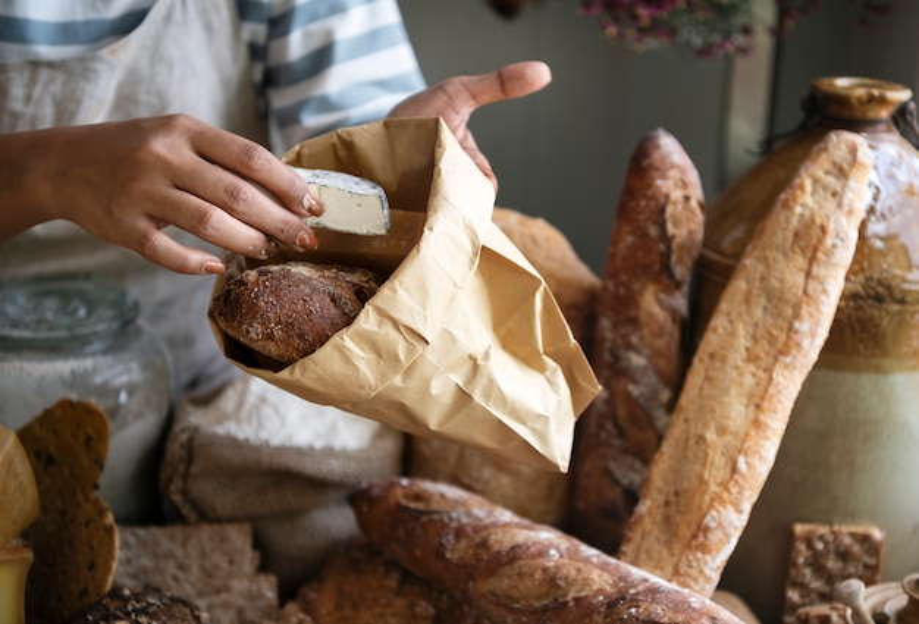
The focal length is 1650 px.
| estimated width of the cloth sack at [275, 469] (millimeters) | 230 |
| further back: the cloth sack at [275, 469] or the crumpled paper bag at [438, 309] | cloth sack |
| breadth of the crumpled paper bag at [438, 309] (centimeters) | 20.3 |
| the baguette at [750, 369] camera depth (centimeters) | 147.6 |
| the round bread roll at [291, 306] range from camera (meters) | 1.196 |
